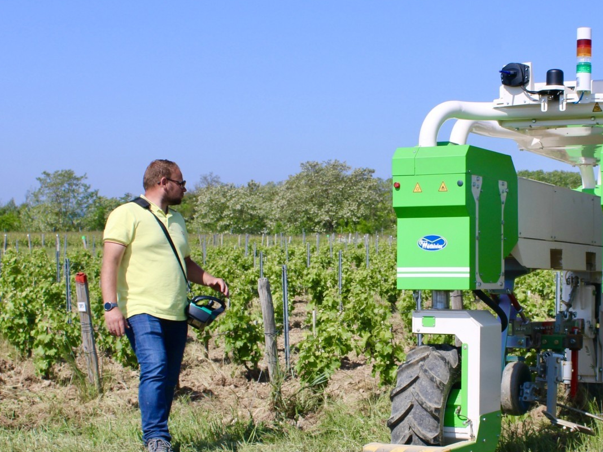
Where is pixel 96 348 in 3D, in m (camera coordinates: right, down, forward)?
(-2.10, 1.27, 9.85)

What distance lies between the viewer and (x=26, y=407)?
764 cm

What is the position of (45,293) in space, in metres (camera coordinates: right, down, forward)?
(-3.41, 0.92, 12.90)

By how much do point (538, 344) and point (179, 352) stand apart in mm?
2253

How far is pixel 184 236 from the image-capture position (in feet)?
19.3

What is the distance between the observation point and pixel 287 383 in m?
8.45

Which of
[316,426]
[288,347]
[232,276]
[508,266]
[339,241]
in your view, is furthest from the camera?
[339,241]

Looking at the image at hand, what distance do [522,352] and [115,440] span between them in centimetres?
291

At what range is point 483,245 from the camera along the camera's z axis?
502 cm

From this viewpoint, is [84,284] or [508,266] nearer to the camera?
[508,266]

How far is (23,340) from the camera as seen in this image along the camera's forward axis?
10542mm

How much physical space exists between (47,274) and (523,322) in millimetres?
13908

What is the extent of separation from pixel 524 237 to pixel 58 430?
364 centimetres

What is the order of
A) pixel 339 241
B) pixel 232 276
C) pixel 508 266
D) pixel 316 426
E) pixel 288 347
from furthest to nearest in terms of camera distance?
pixel 339 241, pixel 232 276, pixel 288 347, pixel 316 426, pixel 508 266

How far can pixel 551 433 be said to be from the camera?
5949 millimetres

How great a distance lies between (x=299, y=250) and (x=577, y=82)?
19474 millimetres

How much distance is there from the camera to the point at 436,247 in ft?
16.4

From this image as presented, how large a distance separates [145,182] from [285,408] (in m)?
2.30

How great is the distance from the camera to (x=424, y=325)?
5.06 metres

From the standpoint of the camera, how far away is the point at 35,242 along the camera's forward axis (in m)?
53.1

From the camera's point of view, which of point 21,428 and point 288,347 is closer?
point 21,428

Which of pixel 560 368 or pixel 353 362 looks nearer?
pixel 560 368

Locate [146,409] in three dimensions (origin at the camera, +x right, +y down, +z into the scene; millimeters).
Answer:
(-914, 1095, 5622)
